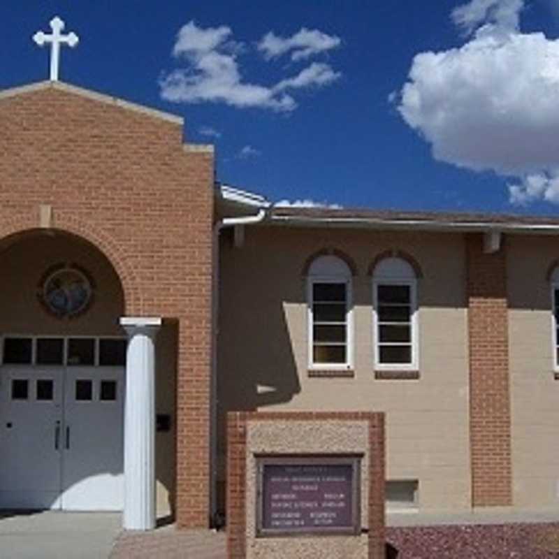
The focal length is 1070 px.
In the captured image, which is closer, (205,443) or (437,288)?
(205,443)

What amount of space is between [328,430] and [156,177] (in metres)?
5.22

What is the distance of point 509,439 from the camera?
17.4 metres

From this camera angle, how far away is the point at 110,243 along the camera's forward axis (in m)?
14.5

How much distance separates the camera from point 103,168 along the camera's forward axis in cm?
1463

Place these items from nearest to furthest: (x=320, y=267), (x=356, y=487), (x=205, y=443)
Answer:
(x=356, y=487) → (x=205, y=443) → (x=320, y=267)

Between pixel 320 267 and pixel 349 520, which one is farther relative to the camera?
pixel 320 267

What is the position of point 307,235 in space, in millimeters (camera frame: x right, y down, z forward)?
(447, -707, 17266)

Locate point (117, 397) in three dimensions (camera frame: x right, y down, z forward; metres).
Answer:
(-2.51, 1.82, 16.47)

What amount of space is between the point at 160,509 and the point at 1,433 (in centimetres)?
269

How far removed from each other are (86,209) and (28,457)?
4177mm

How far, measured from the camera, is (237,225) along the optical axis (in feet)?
54.1

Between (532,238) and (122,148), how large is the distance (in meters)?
7.33

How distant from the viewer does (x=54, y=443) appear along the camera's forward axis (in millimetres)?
16266

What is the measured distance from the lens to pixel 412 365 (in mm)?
17344

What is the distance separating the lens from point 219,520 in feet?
50.6

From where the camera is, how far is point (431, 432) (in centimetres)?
1727

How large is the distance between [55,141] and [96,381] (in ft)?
13.0

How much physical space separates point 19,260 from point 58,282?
679 millimetres

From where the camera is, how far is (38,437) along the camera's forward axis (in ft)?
53.4

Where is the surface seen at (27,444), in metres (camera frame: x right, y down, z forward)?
(-3.83, 2.50, 16.23)

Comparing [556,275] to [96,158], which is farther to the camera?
[556,275]

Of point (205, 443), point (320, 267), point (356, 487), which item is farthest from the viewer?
point (320, 267)
